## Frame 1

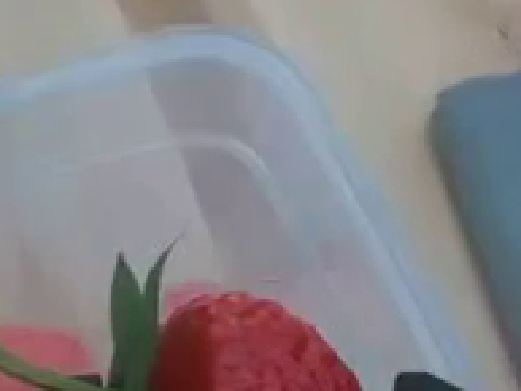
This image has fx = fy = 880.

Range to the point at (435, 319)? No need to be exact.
0.24 meters
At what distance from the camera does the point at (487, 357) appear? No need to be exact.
0.24 meters
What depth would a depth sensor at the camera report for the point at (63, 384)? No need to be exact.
0.10 meters
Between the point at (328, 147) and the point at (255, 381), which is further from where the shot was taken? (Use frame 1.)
the point at (328, 147)
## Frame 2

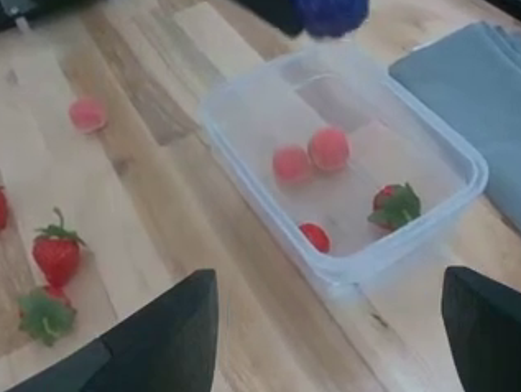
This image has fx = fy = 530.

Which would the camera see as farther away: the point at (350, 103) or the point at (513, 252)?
the point at (350, 103)
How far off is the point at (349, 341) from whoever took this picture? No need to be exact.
0.34 meters
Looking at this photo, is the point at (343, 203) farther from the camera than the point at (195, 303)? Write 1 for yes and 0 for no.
1
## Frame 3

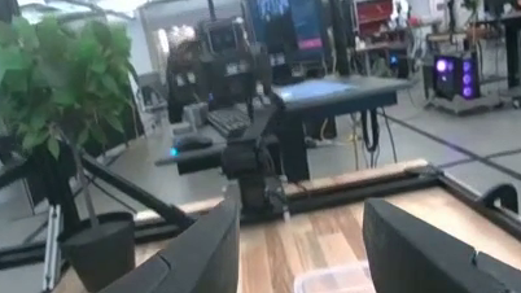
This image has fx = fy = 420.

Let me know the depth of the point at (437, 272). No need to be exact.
0.07 meters
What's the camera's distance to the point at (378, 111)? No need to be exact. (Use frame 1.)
0.28 meters
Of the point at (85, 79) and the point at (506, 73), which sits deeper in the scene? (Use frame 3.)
the point at (506, 73)
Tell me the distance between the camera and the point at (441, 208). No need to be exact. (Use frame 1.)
0.26 meters
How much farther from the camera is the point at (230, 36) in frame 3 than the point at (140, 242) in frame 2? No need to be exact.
0.27 meters
